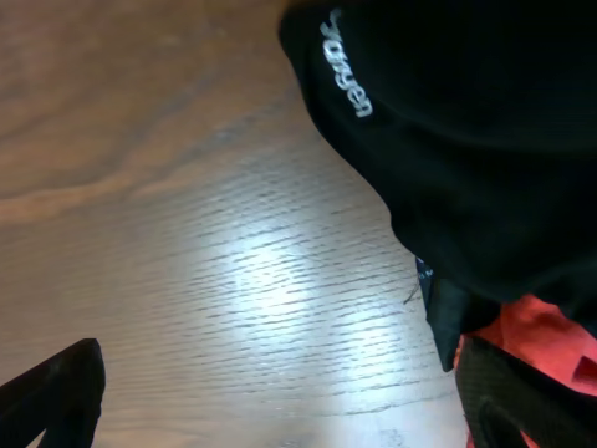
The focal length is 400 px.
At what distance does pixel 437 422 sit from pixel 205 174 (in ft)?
0.645

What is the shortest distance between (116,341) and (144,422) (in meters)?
0.073

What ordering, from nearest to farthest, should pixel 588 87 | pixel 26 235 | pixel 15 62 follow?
pixel 588 87 < pixel 15 62 < pixel 26 235

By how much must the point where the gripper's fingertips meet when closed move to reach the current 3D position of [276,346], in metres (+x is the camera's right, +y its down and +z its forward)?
(-0.008, 0.037, 0.142)

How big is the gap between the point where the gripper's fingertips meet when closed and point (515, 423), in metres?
0.049

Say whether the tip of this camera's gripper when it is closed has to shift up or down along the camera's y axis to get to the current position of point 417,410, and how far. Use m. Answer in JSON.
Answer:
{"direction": "down", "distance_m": 0.075}

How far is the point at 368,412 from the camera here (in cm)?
24.8

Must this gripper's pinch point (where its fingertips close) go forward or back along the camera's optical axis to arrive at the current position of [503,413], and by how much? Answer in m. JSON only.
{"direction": "back", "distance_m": 0.019}

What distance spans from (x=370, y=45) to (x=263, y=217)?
96 millimetres

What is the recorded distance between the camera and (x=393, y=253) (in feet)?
0.661

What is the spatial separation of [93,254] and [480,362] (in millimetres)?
212

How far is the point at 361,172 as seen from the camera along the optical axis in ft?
0.598

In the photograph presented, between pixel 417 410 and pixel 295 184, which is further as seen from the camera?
pixel 417 410

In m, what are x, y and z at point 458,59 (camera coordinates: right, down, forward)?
(0.054, -0.056, 0.139)

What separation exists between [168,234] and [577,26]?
0.191 metres

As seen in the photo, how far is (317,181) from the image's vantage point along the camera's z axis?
191 mm

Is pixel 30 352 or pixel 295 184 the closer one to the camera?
pixel 295 184

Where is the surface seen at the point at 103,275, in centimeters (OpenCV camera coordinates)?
(-11.5, 3.1, 23.3)

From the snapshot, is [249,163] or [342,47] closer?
[342,47]

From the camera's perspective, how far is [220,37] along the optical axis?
0.170 meters

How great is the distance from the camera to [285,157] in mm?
189

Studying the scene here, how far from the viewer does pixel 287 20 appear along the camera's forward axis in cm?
16.4

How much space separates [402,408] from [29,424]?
219 mm

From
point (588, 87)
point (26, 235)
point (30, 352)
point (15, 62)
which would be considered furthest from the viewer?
point (30, 352)

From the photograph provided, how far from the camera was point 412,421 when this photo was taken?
0.246m

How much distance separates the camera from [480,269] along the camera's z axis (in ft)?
0.521

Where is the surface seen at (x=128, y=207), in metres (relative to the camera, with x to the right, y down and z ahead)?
(-0.091, -0.009, 0.211)
